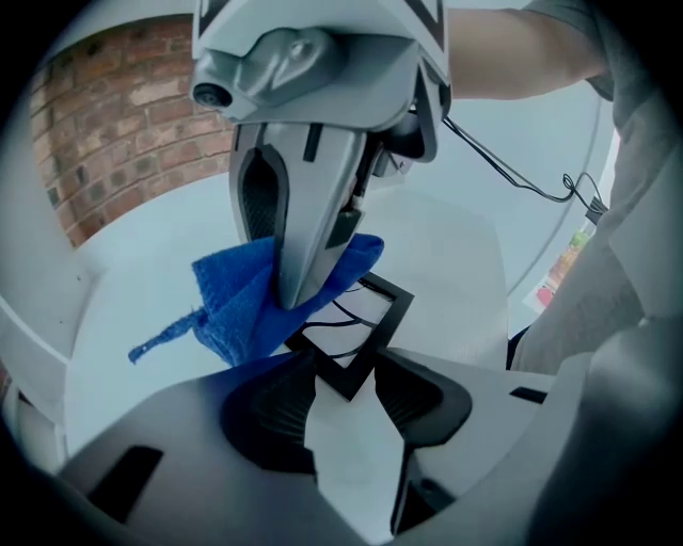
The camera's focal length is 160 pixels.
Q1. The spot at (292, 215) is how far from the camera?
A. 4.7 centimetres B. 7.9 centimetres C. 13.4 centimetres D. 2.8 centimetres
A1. B

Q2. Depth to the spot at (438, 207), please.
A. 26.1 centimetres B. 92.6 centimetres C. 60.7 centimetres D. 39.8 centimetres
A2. D

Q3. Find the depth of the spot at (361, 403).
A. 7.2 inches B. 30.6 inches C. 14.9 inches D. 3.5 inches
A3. D

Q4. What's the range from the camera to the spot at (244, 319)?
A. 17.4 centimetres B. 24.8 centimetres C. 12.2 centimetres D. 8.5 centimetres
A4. D

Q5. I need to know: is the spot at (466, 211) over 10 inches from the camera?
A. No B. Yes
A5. B

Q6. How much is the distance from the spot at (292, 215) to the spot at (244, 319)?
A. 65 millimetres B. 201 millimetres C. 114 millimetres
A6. A

